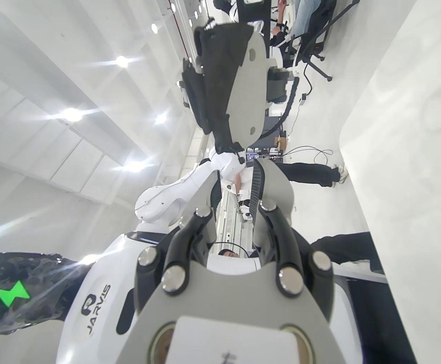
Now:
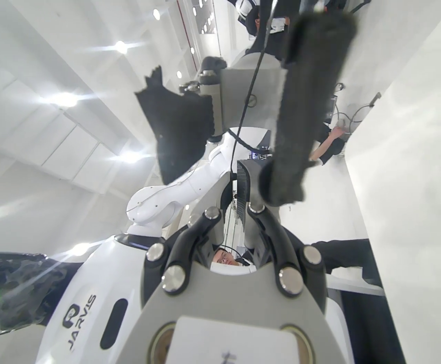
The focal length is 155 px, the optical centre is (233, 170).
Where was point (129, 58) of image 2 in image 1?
[130, 72]
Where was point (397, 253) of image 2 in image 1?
[390, 228]
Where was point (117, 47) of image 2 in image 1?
[118, 62]
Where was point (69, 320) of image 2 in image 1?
[87, 308]
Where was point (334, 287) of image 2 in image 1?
[340, 274]
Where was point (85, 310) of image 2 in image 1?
[101, 299]
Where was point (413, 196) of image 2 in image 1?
[399, 173]
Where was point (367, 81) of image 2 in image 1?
[361, 77]
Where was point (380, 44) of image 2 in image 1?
[371, 41]
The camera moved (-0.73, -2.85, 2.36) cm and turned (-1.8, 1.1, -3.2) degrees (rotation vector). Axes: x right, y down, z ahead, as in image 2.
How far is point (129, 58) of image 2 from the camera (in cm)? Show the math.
Same point in image 1: (130, 72)
Lens distortion: small
Corrected for the turn = (130, 72) rotated by (1.8, -1.1, 3.2) degrees = (129, 58)
Shift in x = 129 - 129 = 0 px, too small to triangulate
Estimated depth ≈ 370.1 cm
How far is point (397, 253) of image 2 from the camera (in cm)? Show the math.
Same point in image 1: (390, 228)
Lens distortion: small
Corrected for the turn = (390, 228) rotated by (1.8, -1.1, 3.2) degrees = (379, 230)
Shift in y = 230 - 253 = -23 px
Pixels from centre = 230 - 170 = 60 px
Depth = (focal length * move down - pixels from centre * move ahead) / shift = (155 * (-2.85) - 60 * 2.36) / (-23) = (-441.75 - 141.6) / (-23) = -583.35 / (-23) = 25.4 cm
